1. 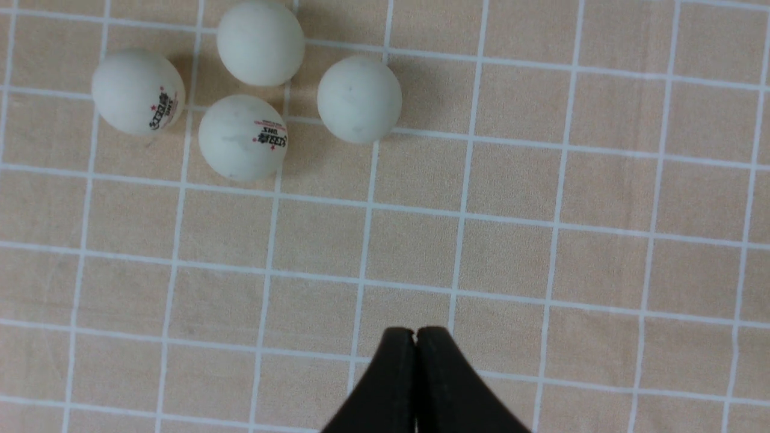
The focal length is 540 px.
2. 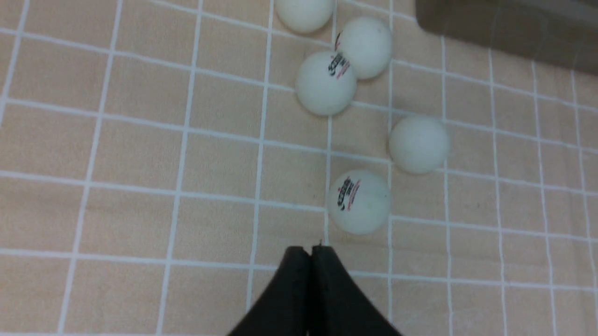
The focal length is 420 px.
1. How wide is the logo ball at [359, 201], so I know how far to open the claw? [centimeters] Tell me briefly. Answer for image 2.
Something like 3.7 centimeters.
